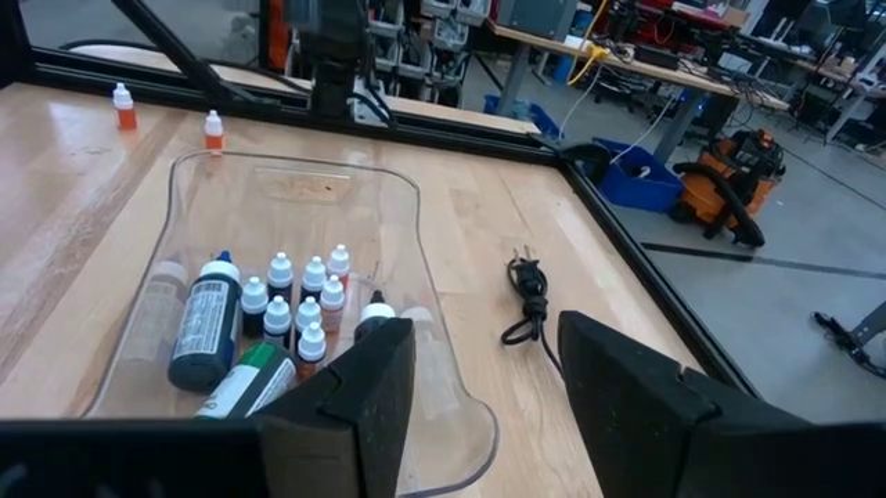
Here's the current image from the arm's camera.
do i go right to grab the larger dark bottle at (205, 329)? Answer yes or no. no
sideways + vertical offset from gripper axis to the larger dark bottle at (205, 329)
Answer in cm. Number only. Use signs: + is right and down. [-16.0, 8.7]
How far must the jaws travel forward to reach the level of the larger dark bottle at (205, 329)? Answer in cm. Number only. 14.8
